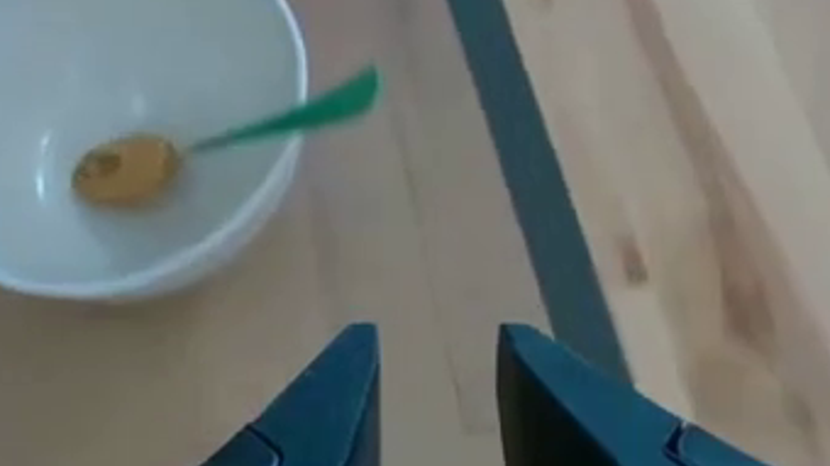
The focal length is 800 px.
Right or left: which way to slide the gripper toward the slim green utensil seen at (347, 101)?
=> Going by the photo, left.
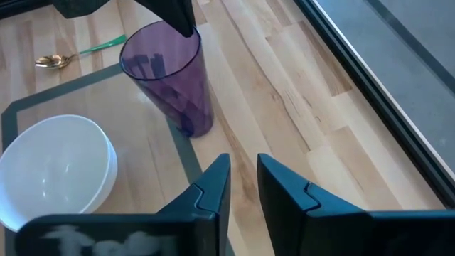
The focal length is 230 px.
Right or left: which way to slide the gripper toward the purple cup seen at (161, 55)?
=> Going by the photo, left.
